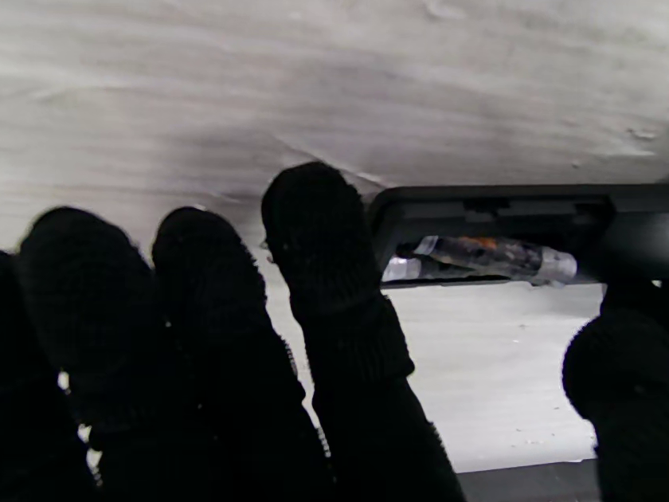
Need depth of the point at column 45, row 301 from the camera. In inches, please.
Around 2.6 inches.
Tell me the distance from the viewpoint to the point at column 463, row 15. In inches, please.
Around 3.0 inches.
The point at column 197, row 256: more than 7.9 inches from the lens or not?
No.
